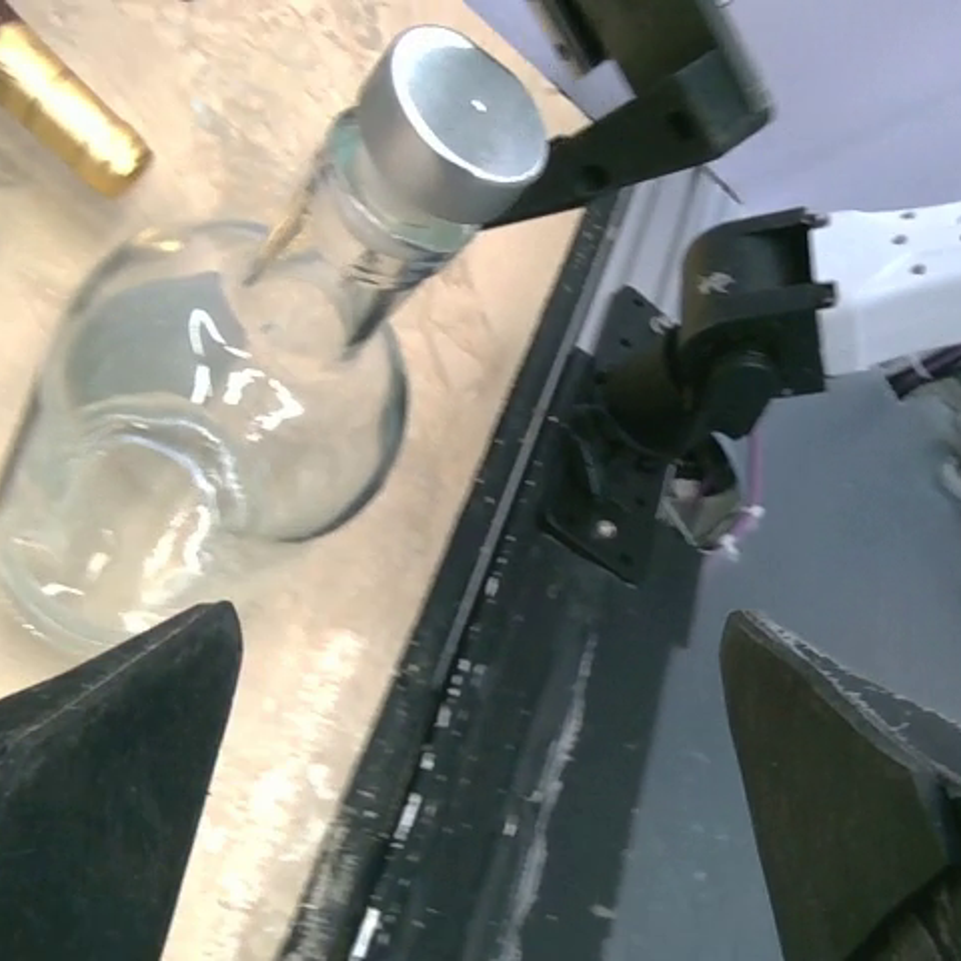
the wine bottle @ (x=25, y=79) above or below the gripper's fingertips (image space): above
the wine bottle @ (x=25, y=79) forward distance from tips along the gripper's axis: 24.9 centimeters
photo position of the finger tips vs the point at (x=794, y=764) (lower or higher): higher
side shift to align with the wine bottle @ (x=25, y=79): 18.1 centimeters left
